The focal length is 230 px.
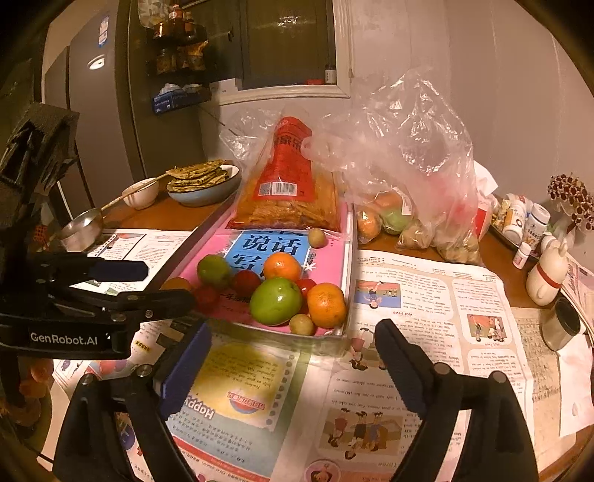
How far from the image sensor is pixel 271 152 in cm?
36.1

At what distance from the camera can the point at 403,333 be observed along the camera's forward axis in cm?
21.3

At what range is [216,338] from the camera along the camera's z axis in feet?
0.71

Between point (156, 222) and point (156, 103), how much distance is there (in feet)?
2.52

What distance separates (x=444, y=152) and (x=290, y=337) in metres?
0.28

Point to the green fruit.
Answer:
(276, 301)

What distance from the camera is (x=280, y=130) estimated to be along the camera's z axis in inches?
13.53

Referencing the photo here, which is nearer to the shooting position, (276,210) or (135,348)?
(135,348)

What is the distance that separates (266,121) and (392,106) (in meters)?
0.33

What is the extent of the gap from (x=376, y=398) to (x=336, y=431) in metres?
0.04

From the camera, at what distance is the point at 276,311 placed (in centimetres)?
19.5

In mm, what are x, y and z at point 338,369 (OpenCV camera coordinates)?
(40, 101, 189)

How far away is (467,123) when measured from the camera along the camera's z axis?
0.79 metres

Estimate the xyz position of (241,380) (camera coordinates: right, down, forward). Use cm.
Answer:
(-4.9, 11.1, 18.4)

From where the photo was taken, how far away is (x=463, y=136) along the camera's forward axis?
8.23 inches

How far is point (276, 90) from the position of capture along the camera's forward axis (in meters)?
1.03

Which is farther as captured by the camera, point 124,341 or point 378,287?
point 378,287

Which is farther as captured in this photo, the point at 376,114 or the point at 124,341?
the point at 376,114
